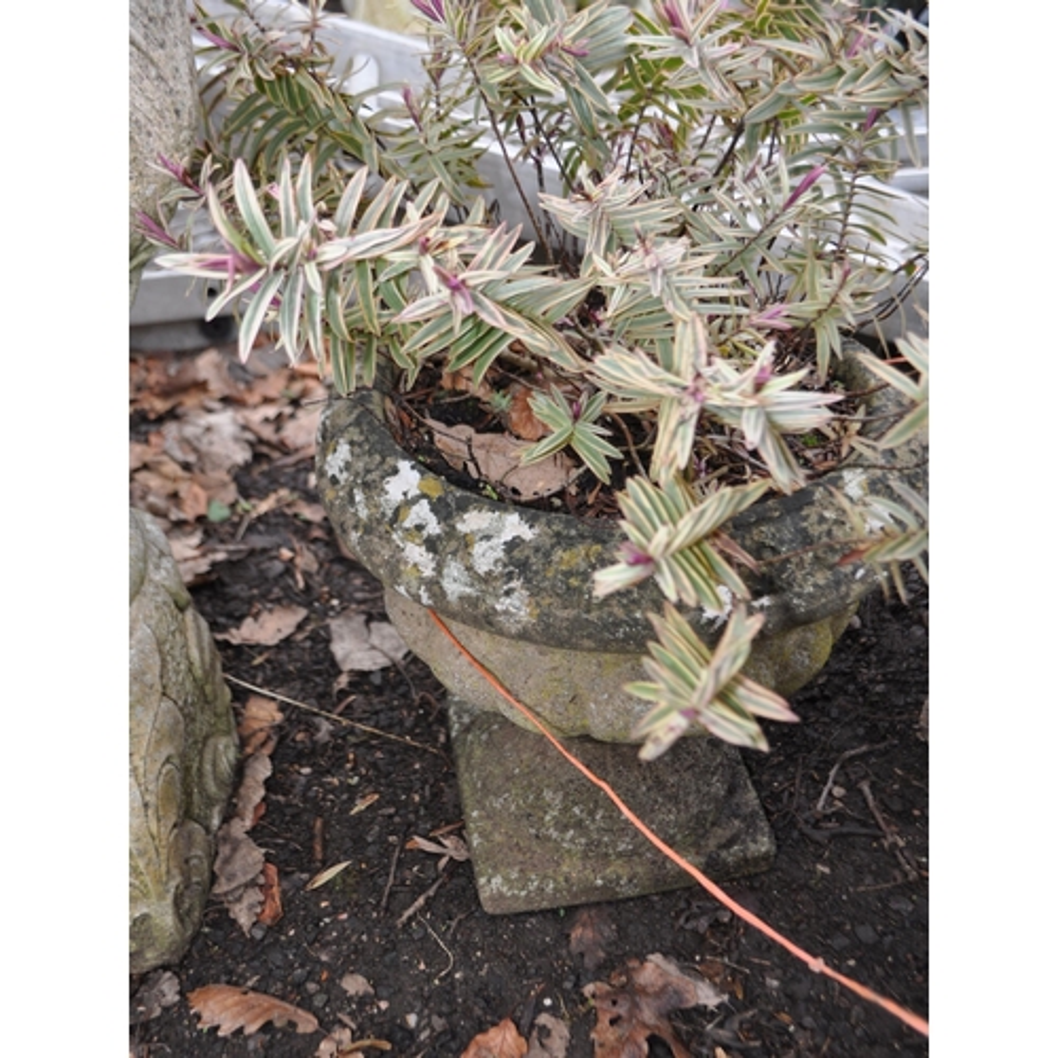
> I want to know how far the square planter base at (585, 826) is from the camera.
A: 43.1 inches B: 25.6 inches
A
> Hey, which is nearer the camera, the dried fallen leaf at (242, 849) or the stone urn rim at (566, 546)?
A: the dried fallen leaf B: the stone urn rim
B
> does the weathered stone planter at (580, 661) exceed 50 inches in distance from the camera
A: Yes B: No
B
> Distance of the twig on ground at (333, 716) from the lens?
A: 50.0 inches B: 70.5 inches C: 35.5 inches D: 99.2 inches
A
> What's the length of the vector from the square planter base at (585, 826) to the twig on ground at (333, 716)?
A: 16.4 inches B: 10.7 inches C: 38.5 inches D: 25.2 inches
B
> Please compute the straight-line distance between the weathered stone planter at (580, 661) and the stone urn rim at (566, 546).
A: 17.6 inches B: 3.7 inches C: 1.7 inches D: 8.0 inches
B
